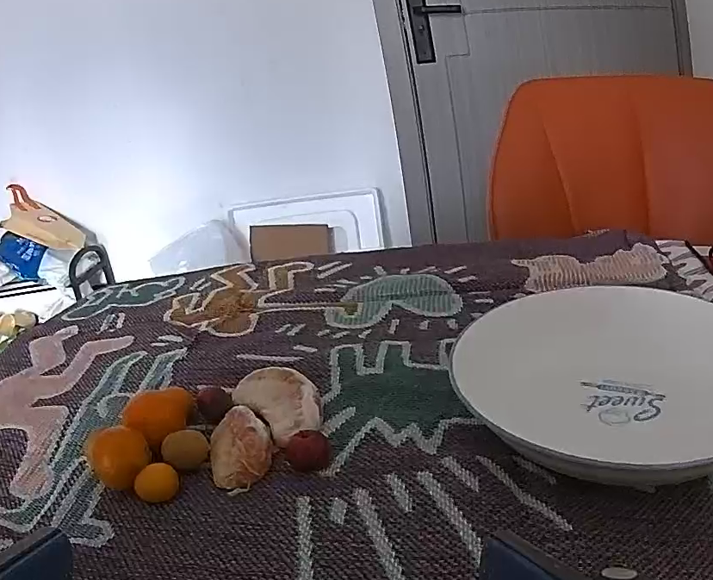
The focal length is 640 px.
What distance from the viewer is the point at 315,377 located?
444mm

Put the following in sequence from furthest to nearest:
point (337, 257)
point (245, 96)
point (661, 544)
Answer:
point (245, 96) → point (337, 257) → point (661, 544)

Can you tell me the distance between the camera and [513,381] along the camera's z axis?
38.1cm

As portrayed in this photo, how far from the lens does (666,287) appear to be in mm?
490

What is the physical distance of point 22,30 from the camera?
5.911 feet

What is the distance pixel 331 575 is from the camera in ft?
0.89

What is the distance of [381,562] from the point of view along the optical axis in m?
0.27

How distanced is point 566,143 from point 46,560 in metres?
0.87

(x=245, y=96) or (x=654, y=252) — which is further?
(x=245, y=96)

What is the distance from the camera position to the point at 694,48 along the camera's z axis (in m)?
1.56

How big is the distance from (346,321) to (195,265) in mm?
1362

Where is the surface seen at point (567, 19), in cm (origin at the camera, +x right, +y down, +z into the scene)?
(60.3, -76.7, 163.0)

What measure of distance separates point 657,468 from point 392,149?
65.25 inches

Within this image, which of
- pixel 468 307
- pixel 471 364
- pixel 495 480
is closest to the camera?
pixel 495 480

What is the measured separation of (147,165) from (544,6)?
4.238 feet

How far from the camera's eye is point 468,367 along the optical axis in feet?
1.21

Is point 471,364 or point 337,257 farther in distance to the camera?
point 337,257

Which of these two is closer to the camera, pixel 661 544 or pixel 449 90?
pixel 661 544

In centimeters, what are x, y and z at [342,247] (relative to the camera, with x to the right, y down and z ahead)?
(-4.1, -12.7, 192.6)

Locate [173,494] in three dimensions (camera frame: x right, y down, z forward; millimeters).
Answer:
(-101, 112, 334)

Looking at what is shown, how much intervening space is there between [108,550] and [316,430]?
141 millimetres

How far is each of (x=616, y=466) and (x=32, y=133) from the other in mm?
2154

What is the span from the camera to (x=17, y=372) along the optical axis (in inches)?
21.01
